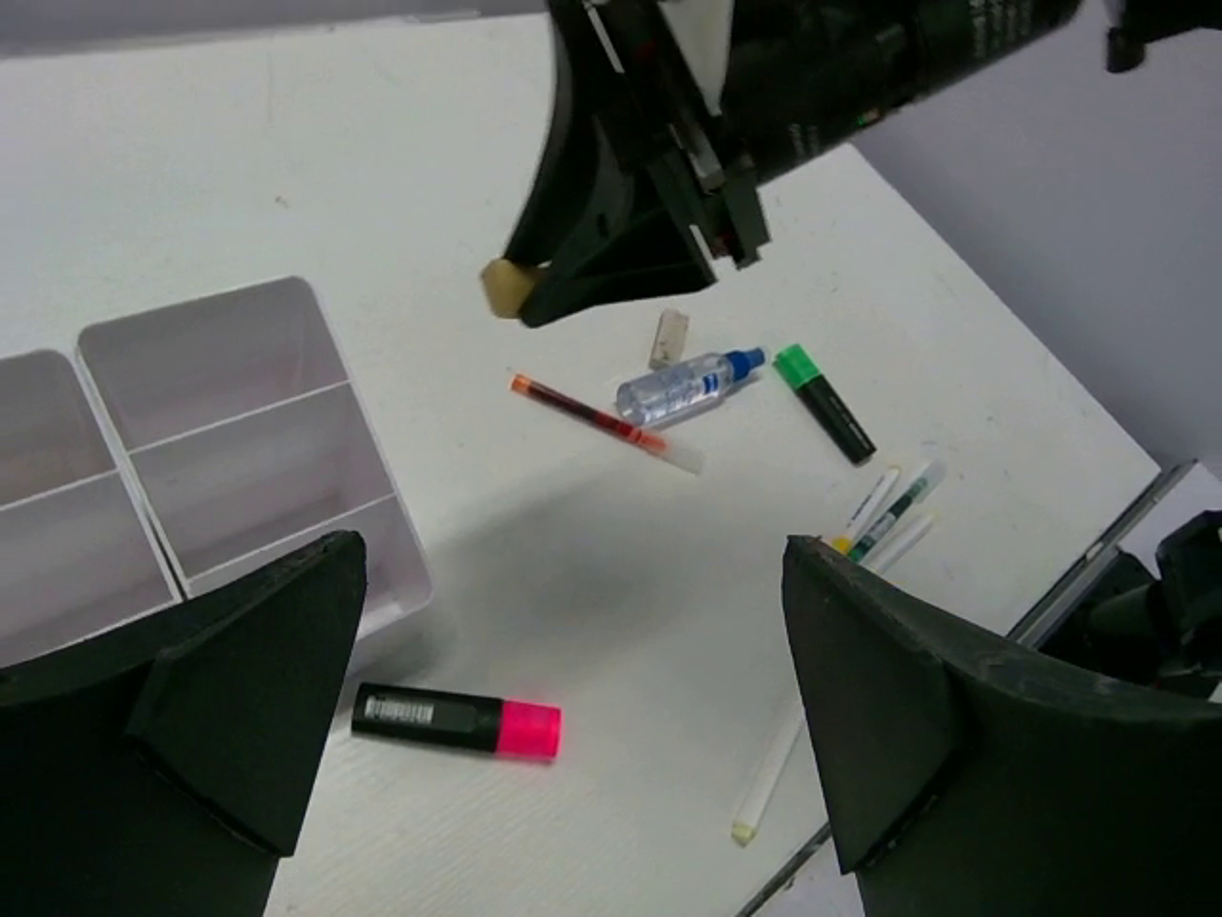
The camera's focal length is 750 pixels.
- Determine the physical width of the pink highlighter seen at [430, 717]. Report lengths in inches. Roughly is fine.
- approximately 1 in
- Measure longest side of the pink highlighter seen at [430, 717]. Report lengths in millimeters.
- approximately 104 mm
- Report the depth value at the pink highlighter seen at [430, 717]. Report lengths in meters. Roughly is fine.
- approximately 0.37 m
